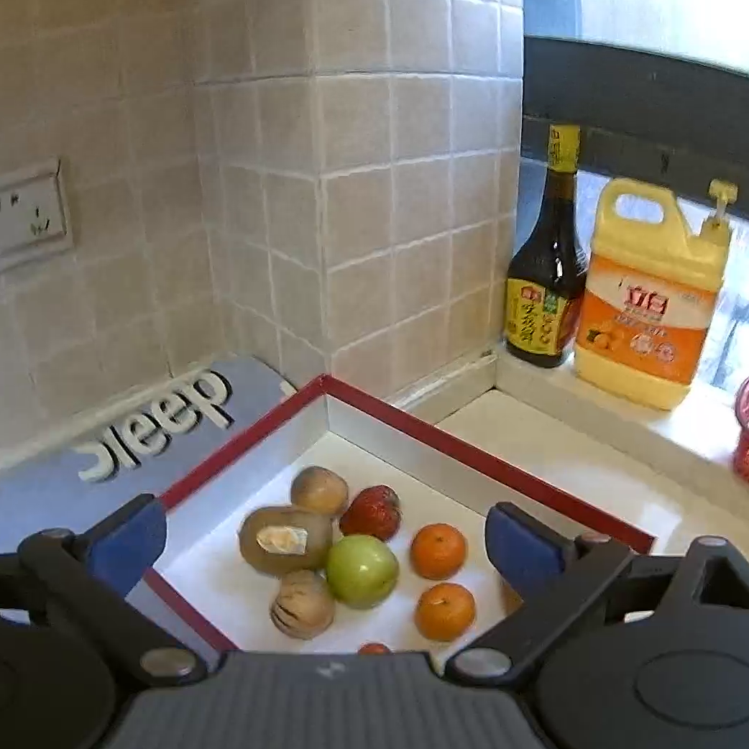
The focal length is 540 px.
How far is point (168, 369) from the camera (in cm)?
57.8
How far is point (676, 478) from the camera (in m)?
0.470
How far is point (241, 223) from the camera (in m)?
0.486
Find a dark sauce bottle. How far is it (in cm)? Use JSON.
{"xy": [545, 270], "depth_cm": 53.4}
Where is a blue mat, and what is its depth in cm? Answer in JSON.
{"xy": [53, 479], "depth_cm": 46.3}
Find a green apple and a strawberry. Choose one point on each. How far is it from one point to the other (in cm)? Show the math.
Green apple: pixel (362, 570), depth ≈ 33.4 cm
Strawberry: pixel (371, 512), depth ≈ 38.2 cm
Offset in the image plane ≈ 2.9 cm
Depth offset = 38.2 - 33.4 = 4.8 cm
Straight-line distance = sqrt(offset in the image plane^2 + depth offset^2) = sqrt(2.9^2 + 4.8^2) = 5.6 cm
